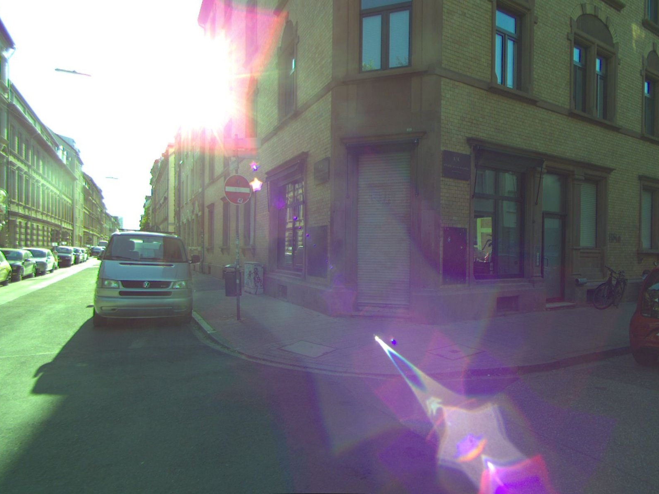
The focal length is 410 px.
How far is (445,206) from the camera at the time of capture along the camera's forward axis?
816 cm

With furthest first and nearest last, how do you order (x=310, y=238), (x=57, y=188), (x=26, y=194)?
(x=57, y=188) → (x=26, y=194) → (x=310, y=238)

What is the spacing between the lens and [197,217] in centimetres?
2413

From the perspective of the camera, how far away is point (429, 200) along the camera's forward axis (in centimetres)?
793

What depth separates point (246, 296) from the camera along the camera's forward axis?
35.4ft

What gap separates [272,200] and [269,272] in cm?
214

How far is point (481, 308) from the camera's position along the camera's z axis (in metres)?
8.70

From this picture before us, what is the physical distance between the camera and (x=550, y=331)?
281 inches

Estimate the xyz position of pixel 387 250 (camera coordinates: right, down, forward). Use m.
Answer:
(1.18, 0.07, 8.33)

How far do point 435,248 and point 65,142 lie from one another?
68173 millimetres

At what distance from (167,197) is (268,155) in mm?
38875

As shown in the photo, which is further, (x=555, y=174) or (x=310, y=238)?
(x=555, y=174)

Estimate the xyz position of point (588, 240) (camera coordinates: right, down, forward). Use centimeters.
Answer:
(723, -19, 1150)

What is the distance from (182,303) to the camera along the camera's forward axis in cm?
800

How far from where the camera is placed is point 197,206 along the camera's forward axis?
24.0 m

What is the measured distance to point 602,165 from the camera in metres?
11.3

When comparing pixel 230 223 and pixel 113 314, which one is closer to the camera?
pixel 113 314

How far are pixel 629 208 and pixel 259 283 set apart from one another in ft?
37.5

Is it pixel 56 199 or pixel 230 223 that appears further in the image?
pixel 56 199

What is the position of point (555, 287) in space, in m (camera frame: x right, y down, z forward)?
(5.92, 1.03, 10.79)

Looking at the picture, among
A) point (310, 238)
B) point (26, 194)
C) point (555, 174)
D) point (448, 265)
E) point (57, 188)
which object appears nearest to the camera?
point (448, 265)

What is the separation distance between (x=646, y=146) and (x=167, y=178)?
148ft

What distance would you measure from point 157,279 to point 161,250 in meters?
2.05
